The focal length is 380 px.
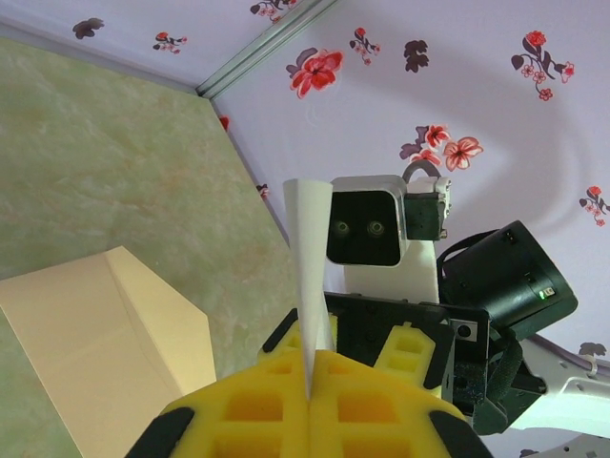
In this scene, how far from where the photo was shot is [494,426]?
263 millimetres

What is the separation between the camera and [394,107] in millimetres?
718

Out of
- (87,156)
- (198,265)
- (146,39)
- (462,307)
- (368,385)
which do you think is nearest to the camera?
(368,385)

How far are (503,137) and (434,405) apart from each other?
2.359 ft

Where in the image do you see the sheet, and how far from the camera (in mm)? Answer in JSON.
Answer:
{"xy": [310, 258], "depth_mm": 81}

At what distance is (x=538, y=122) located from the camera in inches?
25.65

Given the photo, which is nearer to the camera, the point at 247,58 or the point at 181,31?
the point at 181,31

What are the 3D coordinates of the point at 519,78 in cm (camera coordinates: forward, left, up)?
(64.9, -37.6, 26.2)

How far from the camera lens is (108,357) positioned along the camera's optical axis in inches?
13.13

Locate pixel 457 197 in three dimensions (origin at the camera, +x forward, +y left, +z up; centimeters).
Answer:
(71.0, -29.1, 6.0)

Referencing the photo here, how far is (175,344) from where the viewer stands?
1.325 feet

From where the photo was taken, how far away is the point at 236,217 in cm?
65.3

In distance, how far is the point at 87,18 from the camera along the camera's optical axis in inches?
19.27

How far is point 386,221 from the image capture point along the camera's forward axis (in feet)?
0.581

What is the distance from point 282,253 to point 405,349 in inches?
22.94

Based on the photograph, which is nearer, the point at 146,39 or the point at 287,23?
the point at 146,39

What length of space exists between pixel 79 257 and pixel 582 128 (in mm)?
770

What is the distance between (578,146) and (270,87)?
58.3 cm
